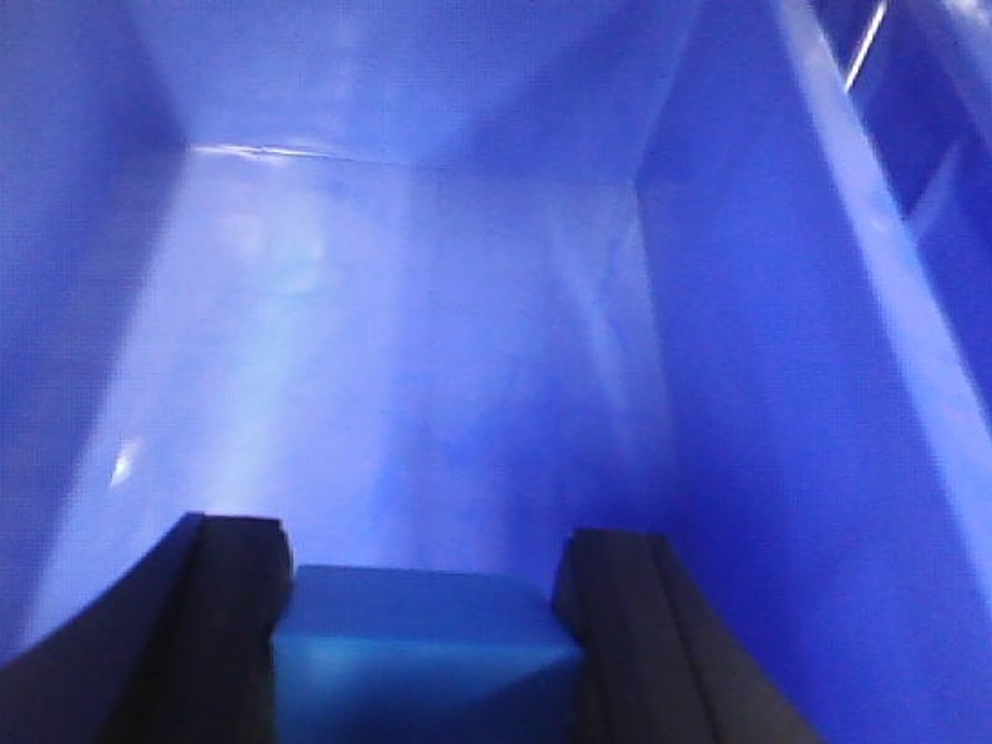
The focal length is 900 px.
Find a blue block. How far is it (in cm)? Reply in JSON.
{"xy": [428, 683], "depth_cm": 9.2}
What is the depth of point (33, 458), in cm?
40.8
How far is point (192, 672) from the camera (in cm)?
8.3
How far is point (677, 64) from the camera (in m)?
0.495
